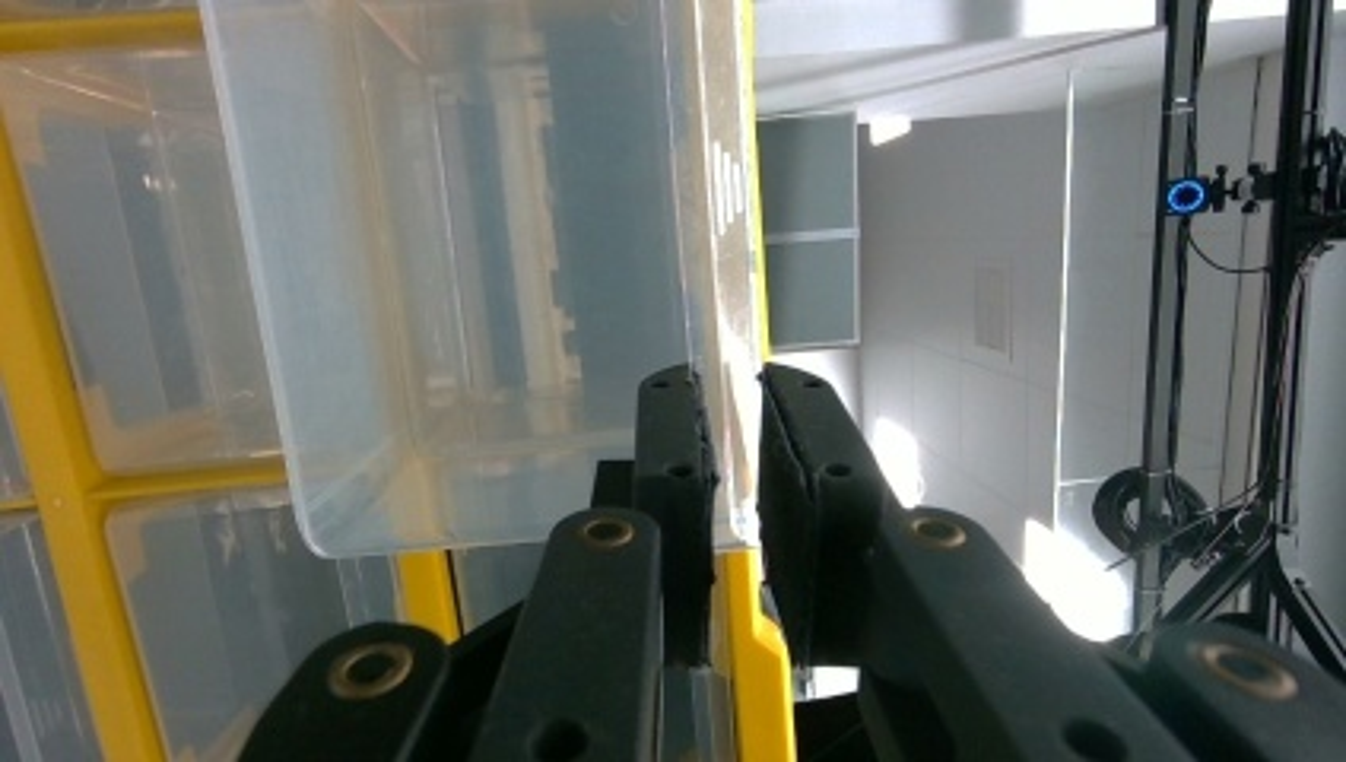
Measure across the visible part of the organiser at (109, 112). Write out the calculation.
Physical size ≈ 11.1 cm
Opposite edges: (99, 52), (177, 464)
Apparent size = √((177 − 99)² + (464 − 52)²) = 419 px
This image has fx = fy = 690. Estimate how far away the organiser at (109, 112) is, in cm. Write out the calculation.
Distance = focal length × physical size ÷ apparent size = 690 × 11.1 ÷ 419 = 18.3 cm
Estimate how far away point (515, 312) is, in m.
0.184
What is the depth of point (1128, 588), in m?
1.851
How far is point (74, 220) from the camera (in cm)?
18.5
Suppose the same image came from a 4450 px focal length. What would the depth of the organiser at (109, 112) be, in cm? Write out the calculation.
Distance = focal length × physical size ÷ apparent size = 4450 × 11.1 ÷ 419 = 117.9 cm
